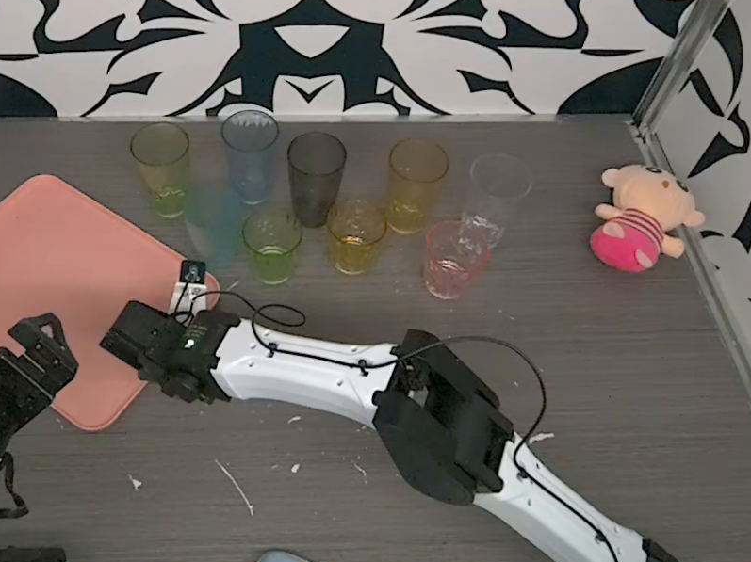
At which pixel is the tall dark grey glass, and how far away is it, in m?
(317, 160), 1.022 m
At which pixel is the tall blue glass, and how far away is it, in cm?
(250, 136), 106.6 cm
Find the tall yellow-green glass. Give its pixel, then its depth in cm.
(159, 149), 101.5 cm
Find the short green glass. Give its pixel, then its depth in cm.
(269, 234), 106.0 cm
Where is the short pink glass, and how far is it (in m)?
(457, 249), 1.031 m
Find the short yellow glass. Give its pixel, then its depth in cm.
(353, 226), 104.9 cm
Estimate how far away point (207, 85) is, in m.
1.23
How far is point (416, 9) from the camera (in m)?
1.12
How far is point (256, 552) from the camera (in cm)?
79.1
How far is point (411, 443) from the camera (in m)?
0.56
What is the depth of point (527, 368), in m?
0.58
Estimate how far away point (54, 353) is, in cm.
61.9
